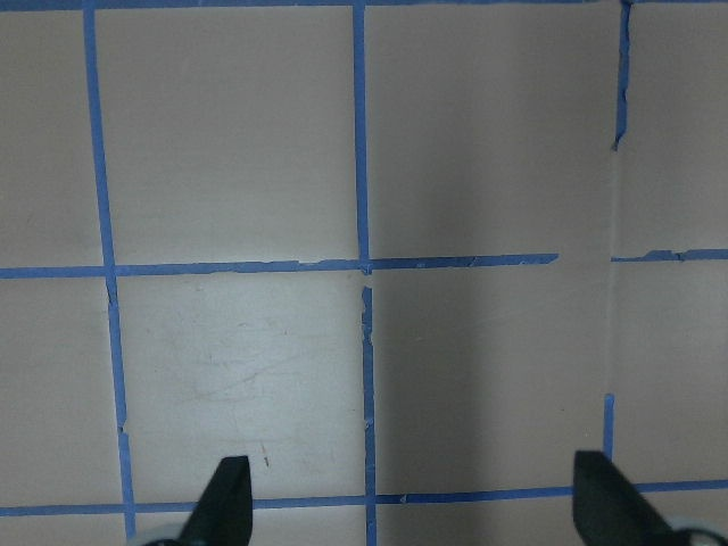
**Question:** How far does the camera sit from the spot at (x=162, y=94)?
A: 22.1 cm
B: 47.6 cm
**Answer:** B

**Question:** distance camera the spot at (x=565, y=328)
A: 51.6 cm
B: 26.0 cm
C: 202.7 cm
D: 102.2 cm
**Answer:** A

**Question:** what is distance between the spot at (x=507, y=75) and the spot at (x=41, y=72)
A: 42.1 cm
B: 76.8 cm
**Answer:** A

